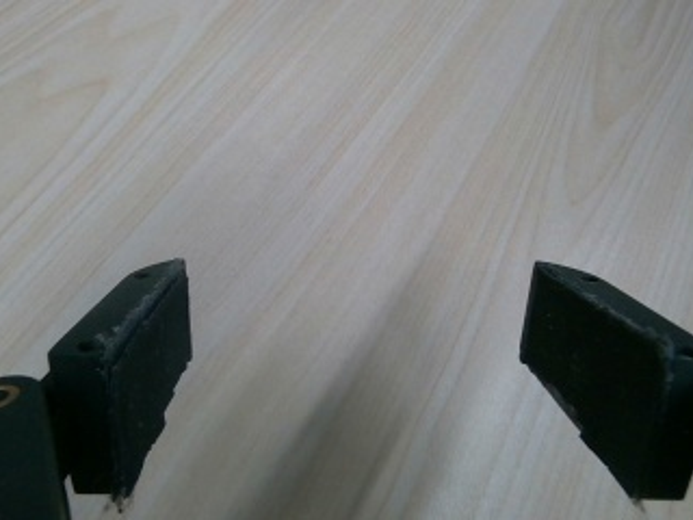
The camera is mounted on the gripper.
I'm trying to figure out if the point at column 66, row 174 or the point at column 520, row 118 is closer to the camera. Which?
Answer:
The point at column 66, row 174.
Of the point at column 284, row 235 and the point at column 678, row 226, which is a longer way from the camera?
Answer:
The point at column 678, row 226.
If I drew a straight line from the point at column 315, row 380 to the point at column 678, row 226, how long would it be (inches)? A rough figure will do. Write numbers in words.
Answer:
Six inches.
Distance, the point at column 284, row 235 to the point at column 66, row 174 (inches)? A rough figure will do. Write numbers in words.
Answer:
Three inches.
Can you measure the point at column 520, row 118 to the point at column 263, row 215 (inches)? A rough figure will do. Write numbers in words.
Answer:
Four inches.
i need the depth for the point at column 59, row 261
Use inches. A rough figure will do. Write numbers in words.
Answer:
Five inches.
